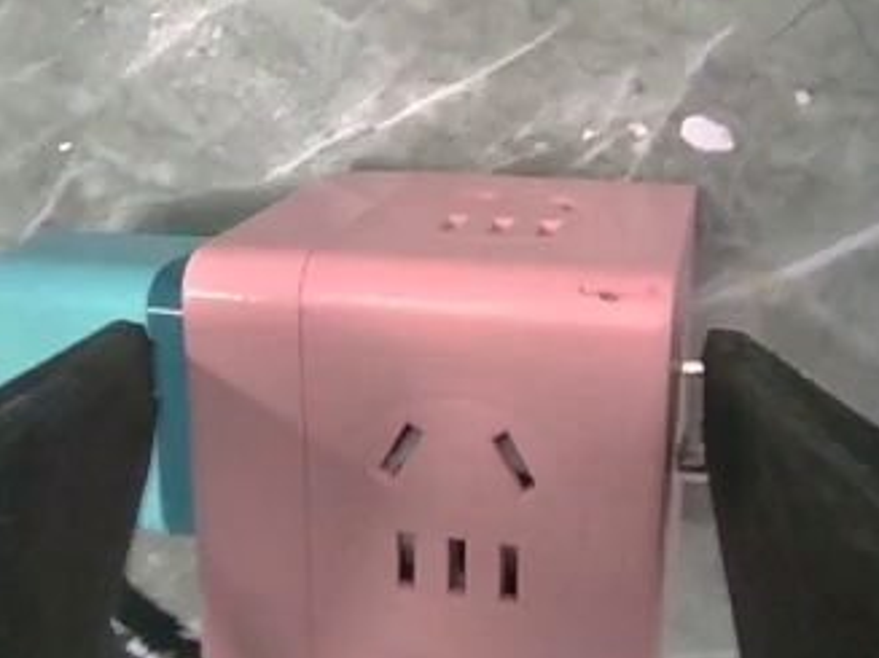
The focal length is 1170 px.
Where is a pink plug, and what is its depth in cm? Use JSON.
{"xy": [436, 315], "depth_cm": 13.1}
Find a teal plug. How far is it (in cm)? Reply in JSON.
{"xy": [73, 286], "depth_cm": 16.7}
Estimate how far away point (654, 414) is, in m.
0.129
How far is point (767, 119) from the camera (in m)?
0.179
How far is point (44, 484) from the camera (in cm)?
10.9
